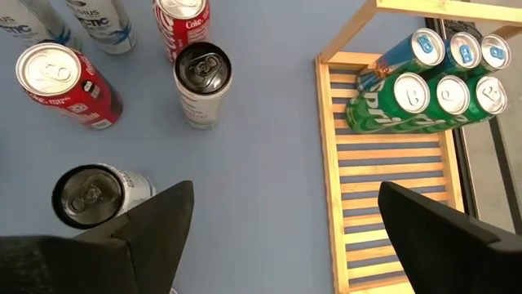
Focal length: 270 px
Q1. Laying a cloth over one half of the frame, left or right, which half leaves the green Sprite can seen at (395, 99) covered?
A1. right

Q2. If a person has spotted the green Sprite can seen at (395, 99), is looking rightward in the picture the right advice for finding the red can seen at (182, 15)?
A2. no

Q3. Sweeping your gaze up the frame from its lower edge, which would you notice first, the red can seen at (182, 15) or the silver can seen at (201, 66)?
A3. the silver can

